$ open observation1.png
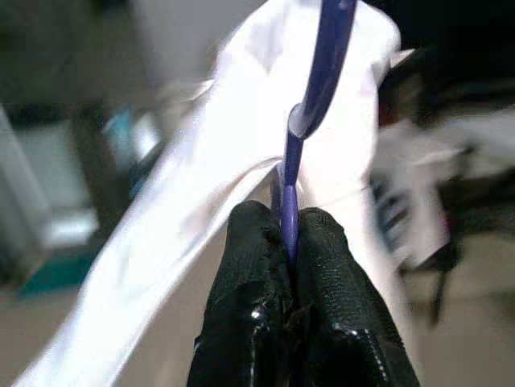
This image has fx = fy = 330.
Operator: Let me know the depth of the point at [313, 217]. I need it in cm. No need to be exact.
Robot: ~8 cm.
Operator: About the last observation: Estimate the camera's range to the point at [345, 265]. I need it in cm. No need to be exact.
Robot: ~6 cm.
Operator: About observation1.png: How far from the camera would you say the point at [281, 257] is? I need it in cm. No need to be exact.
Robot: ~7 cm.
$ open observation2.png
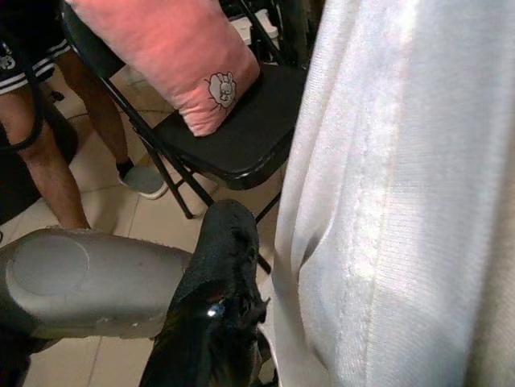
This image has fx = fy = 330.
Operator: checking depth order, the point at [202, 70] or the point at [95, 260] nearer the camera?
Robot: The point at [95, 260].
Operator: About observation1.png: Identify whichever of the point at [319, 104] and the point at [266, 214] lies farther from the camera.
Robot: The point at [266, 214].
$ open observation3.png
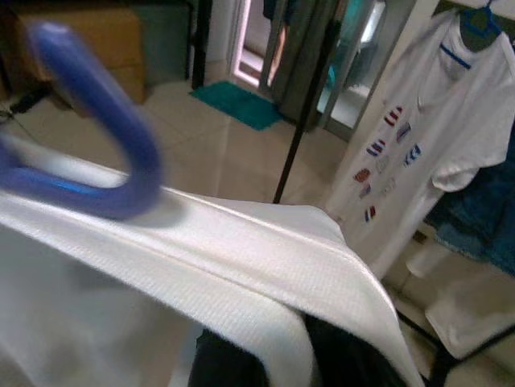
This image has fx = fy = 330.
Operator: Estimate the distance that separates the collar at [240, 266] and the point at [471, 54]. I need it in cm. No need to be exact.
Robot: ~69 cm.
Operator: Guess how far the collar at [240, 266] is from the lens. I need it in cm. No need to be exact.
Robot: ~7 cm.
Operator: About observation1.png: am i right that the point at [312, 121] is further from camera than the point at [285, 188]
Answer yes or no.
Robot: No.
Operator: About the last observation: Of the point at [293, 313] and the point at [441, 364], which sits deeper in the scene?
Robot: The point at [441, 364].
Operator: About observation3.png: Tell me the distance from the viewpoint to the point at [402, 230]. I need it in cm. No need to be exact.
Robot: ~68 cm.
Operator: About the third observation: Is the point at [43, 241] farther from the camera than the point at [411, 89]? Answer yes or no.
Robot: No.
